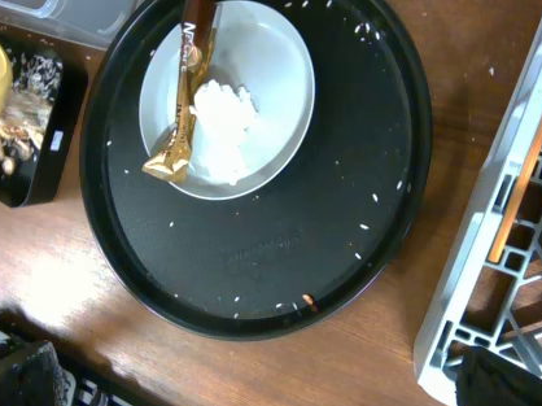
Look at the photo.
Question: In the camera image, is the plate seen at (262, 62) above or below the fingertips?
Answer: Above

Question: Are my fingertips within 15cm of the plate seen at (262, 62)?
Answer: No

